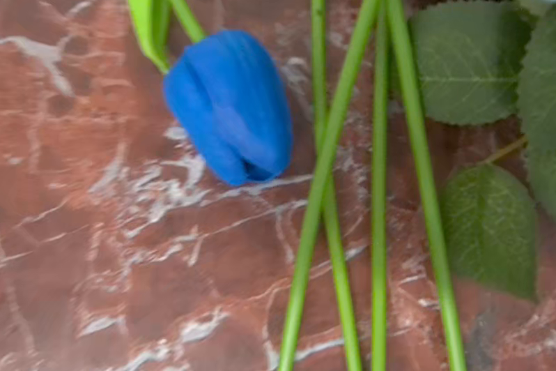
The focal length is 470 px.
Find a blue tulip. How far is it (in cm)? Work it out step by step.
Pixel: (222, 84)
Opposite edges: (194, 44), (280, 173)
Span in the image = sqrt((280 - 194)^2 + (173 - 44)^2) = 155 px
Actual span: about 4.3 cm
Depth = focal length * actual span / span in the image = 470 * 4.3 / 155 = 13.0 cm
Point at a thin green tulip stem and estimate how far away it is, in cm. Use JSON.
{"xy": [403, 52], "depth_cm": 14.3}
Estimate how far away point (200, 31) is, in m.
0.152
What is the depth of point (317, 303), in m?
0.163
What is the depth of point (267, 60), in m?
0.145
